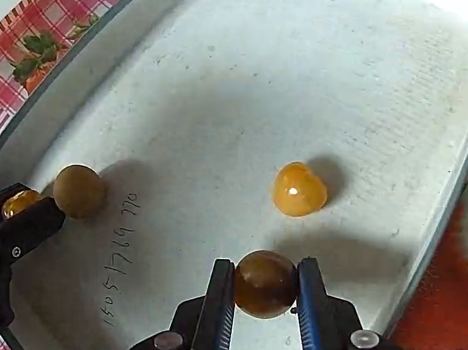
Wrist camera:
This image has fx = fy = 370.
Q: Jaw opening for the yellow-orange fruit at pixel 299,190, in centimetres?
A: ~2.1 cm
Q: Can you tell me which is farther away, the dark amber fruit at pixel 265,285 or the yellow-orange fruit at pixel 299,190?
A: the yellow-orange fruit
